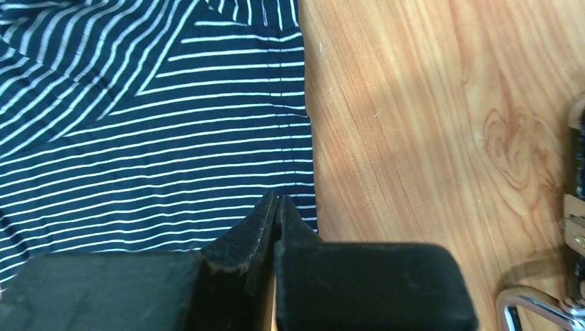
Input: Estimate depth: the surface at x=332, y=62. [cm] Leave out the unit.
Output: 14.0
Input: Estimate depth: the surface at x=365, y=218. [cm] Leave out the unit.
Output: 16.6
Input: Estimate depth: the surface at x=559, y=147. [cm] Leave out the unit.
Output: 14.2
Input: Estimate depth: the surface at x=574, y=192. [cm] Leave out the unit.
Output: 13.3
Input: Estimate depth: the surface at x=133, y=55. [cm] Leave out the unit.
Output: 14.5
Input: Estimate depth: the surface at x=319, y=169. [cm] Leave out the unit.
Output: 15.9
